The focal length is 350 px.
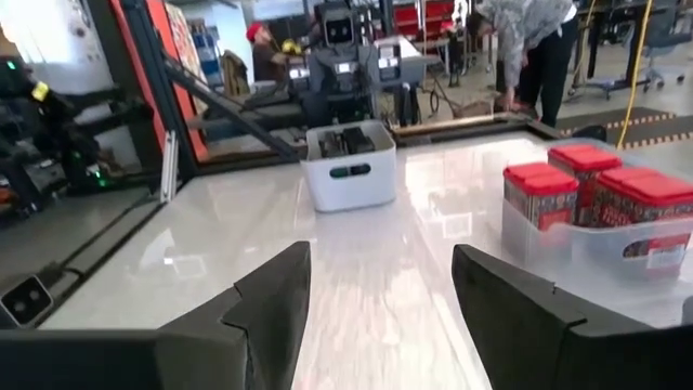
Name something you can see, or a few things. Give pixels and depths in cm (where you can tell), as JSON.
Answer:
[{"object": "white bin", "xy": [347, 178], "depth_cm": 51.5}, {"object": "person", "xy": [532, 43]}]

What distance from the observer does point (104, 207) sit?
70.9cm

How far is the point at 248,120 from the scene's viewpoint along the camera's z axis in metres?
0.76

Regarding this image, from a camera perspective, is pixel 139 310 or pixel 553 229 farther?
pixel 139 310

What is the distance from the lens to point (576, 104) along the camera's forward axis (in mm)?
3407

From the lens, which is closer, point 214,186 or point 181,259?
point 181,259

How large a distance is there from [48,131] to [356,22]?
27.00 inches

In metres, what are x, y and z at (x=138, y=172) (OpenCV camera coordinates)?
(-0.510, -0.059, 0.833)

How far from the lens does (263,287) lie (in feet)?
0.24

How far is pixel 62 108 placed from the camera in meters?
0.73

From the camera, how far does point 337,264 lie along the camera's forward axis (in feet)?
1.30

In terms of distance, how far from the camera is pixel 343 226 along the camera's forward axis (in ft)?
1.58

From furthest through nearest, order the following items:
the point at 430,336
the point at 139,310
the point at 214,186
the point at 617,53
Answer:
the point at 617,53, the point at 214,186, the point at 139,310, the point at 430,336

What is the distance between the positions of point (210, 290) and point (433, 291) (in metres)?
0.24

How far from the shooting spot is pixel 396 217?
483 millimetres

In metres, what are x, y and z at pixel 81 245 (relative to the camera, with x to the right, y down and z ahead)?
(-0.432, 0.078, 0.555)

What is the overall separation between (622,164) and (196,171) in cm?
76.8

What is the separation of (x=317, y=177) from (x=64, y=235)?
0.47m
